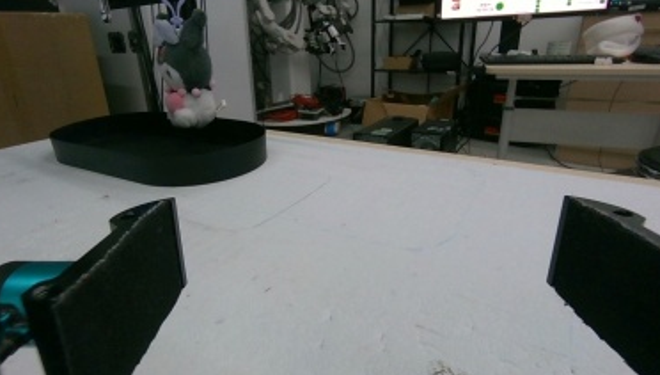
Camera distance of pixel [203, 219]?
approximately 303 millimetres

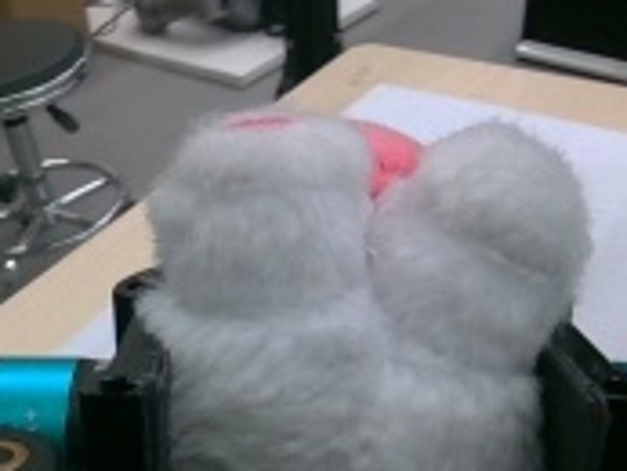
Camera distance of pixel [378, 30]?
approximately 2509 millimetres

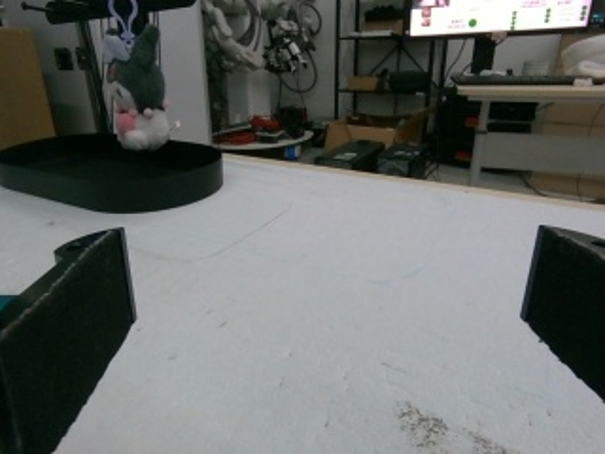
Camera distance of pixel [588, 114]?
approximately 1993 millimetres

